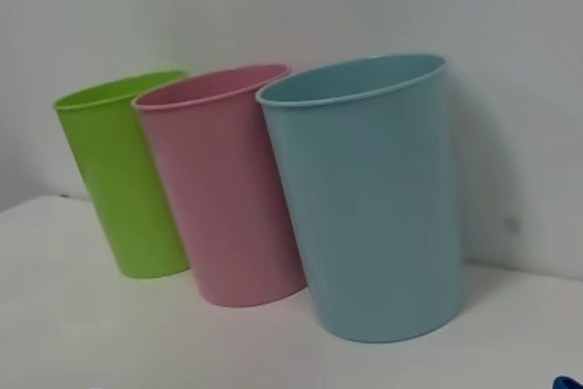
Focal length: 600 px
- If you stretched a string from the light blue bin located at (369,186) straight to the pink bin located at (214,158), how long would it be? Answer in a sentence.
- The distance of the light blue bin located at (369,186) from the pink bin located at (214,158) is about 16.9 cm.
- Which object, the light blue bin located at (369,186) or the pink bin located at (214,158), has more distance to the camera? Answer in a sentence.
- Looking at the light blue bin located at (369,186) and the pink bin located at (214,158), the one further back is the pink bin.
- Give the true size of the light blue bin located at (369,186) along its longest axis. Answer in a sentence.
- The estimated length of the light blue bin located at (369,186) is 26.5 cm.
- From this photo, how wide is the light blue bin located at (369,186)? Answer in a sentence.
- The width across the light blue bin located at (369,186) works out to 14.1 cm.
